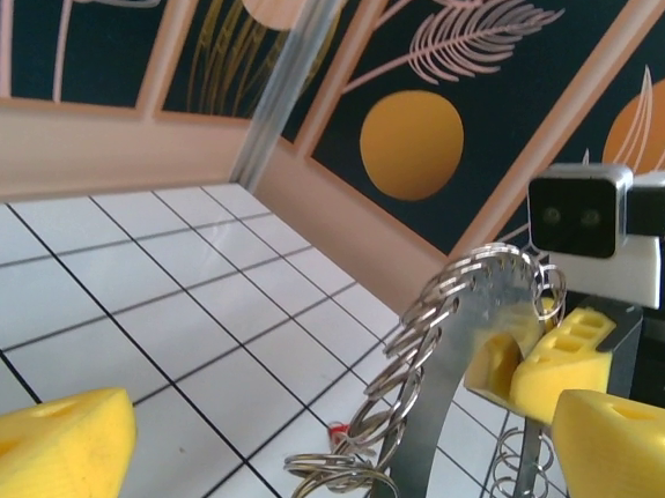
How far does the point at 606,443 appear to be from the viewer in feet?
0.253

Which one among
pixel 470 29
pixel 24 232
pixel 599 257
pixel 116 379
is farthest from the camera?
pixel 470 29

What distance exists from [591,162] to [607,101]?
8.2cm

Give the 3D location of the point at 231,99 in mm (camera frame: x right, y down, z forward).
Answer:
(-169, -251, 766)

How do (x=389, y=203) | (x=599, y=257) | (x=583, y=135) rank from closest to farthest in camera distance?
1. (x=599, y=257)
2. (x=583, y=135)
3. (x=389, y=203)

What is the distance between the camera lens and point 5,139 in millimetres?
516

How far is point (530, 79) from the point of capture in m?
0.642

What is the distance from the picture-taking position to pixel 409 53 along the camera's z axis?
2.361ft

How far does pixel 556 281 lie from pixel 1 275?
0.482m

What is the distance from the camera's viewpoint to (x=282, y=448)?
431mm

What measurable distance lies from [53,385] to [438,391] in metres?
0.375

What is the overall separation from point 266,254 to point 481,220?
0.339m

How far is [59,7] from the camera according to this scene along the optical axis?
47.7 centimetres

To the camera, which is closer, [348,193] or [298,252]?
[298,252]

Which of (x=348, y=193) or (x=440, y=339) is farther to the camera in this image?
(x=348, y=193)

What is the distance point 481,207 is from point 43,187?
2.027 feet

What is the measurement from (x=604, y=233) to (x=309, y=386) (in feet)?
1.227

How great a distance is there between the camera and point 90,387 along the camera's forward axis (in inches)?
15.35

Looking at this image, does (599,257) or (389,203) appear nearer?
(599,257)

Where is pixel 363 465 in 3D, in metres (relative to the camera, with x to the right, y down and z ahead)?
(0.007, 0.046, 0.097)

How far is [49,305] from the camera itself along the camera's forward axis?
437mm

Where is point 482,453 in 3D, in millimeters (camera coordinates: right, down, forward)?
(185, 252, 560)

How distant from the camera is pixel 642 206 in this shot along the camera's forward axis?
0.207 meters
